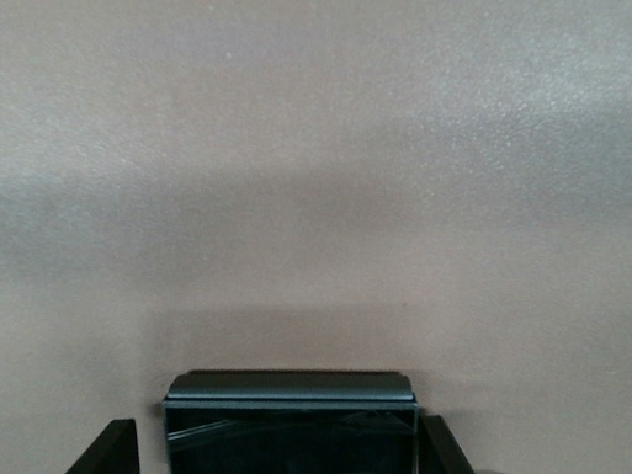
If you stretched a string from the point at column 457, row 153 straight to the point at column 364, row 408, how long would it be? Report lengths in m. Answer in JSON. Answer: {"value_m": 0.076}
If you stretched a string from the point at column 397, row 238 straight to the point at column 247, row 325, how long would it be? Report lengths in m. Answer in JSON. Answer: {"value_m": 0.053}
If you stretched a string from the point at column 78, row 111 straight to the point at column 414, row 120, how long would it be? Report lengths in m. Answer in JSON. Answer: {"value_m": 0.096}
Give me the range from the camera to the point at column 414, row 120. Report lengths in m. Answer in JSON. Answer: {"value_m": 0.135}
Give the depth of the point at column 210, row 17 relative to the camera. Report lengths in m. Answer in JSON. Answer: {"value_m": 0.133}
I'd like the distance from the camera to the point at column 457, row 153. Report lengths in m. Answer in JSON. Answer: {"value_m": 0.136}
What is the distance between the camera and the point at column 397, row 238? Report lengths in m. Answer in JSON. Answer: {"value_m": 0.140}
